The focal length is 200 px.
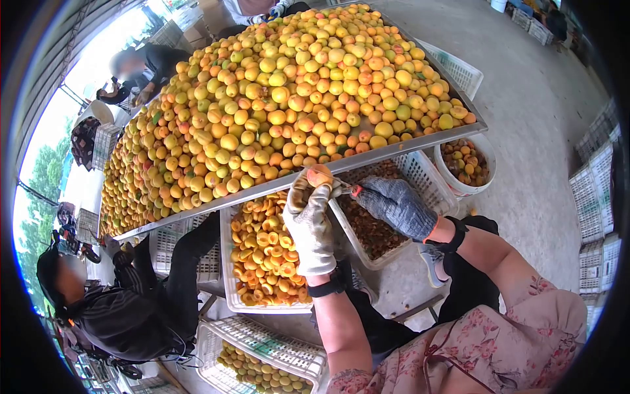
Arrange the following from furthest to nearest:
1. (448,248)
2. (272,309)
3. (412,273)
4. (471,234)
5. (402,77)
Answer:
1. (412,273)
2. (272,309)
3. (402,77)
4. (448,248)
5. (471,234)

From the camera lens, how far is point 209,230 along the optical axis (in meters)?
0.76

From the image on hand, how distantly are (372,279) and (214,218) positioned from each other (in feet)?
2.44

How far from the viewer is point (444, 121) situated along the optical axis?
1.375 ft

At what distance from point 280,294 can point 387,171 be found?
659mm

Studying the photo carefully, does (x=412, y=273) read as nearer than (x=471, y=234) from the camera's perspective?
No

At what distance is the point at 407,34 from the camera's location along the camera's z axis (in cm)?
56.3

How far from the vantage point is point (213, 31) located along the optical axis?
162.5 cm

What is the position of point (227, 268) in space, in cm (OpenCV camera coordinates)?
(-33.2, 29.4, 63.6)

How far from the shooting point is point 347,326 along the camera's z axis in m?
0.27

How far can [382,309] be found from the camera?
2.275ft

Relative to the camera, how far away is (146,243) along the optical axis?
2.422 feet

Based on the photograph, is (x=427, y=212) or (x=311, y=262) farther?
(x=311, y=262)

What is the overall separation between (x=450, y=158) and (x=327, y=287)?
2.119 ft

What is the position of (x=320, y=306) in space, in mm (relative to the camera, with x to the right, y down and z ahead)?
(2, 193, 285)

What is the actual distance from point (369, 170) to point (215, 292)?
1.01 m

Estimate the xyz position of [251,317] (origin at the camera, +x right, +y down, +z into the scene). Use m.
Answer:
(-0.325, 0.621, 0.780)

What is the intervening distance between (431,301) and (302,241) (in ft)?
2.33

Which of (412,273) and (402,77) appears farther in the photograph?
(412,273)

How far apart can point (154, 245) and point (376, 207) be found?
1117 millimetres

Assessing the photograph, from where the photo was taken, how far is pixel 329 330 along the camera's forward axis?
0.28m

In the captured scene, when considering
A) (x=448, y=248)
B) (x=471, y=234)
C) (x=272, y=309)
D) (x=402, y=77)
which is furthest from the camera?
(x=272, y=309)

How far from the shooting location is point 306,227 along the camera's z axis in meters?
0.28
